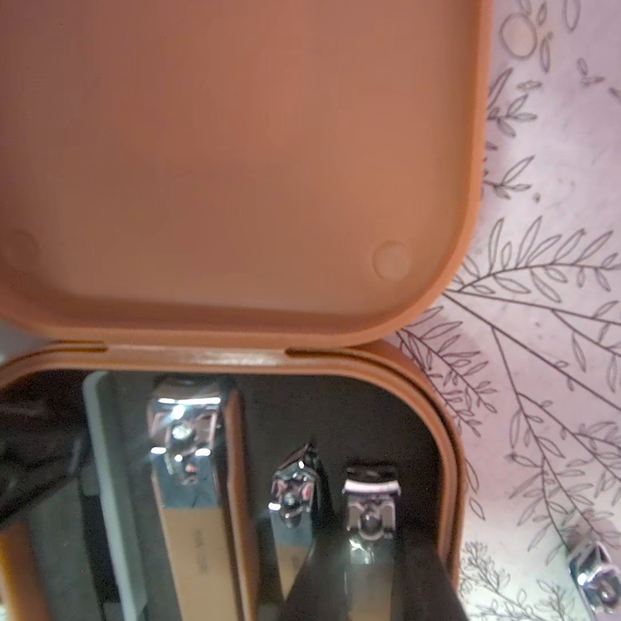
In the camera image, does the grey file seen at 112,503 fail to be on the gripper's left?
no
Is a leftward move in the image the correct choice for getting from the pointed clipper seen at 296,503 to the grey file seen at 112,503?
yes
If this photo were printed on clear film and viewed from the front, would the small clipper seen at 370,503 be on the right or left of the large clipper seen at 194,520?
right
Which way should the open brown case seen at 447,451 slide to reach the farther side edge of the photo, right or left?
left
